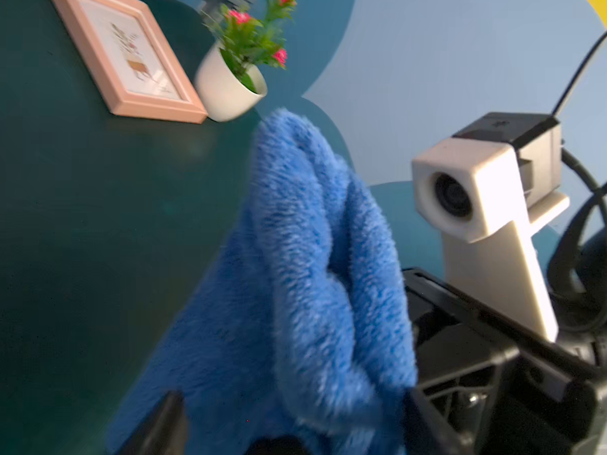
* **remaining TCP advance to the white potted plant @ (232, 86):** 15.6 inches
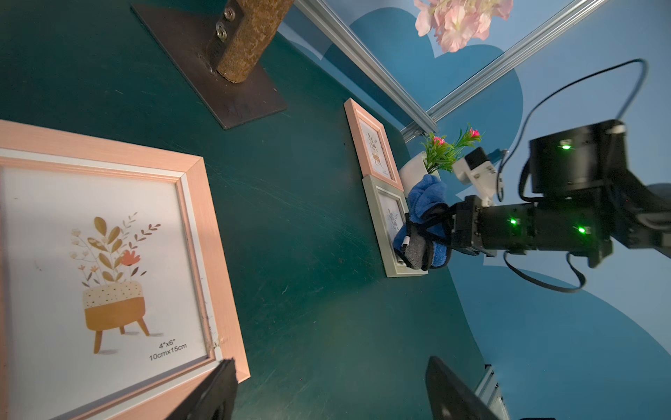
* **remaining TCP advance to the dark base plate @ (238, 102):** 10.2 inches
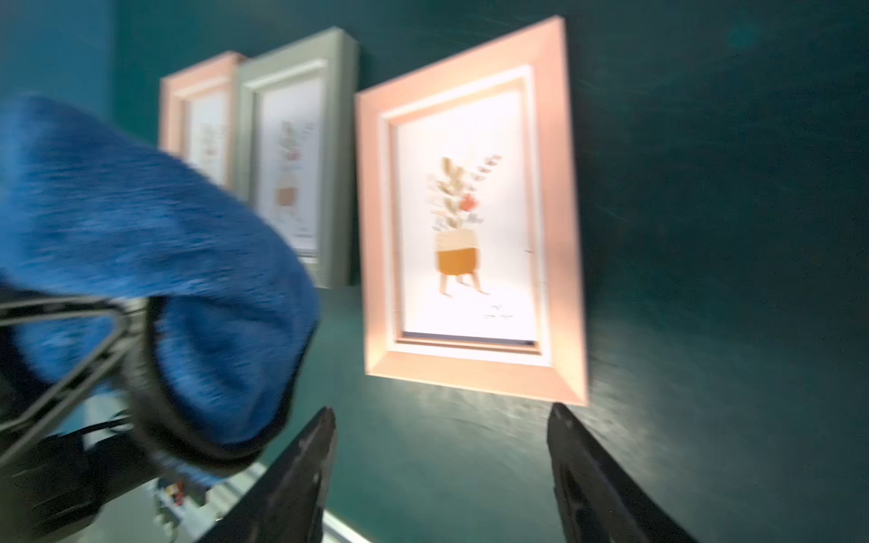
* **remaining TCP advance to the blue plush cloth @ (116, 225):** 1.7 inches
